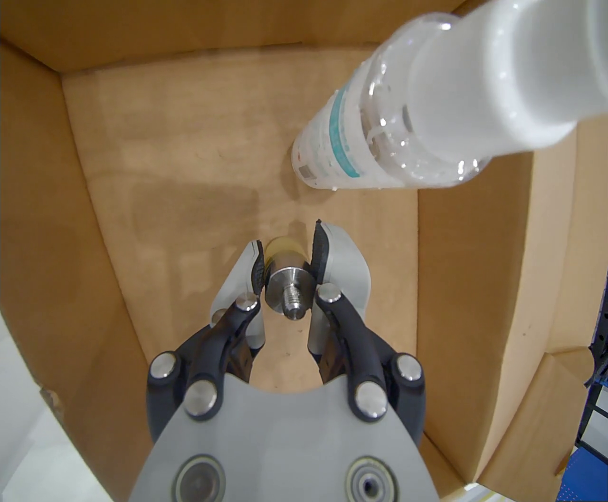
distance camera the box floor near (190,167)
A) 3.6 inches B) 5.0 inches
B

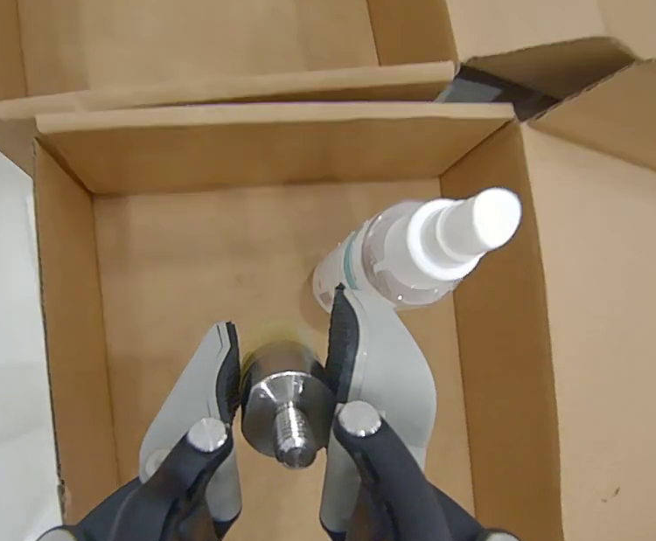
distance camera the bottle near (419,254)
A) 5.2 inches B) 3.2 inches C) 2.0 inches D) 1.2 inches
A

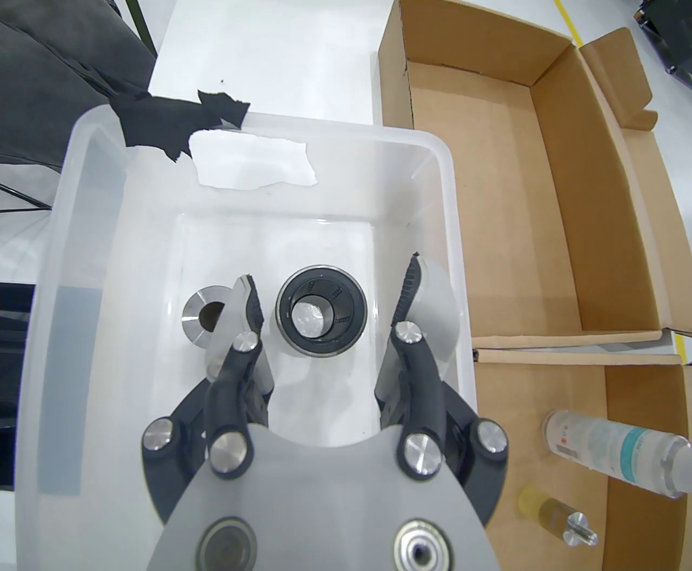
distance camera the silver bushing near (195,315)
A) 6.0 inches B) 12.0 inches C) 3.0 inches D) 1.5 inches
A

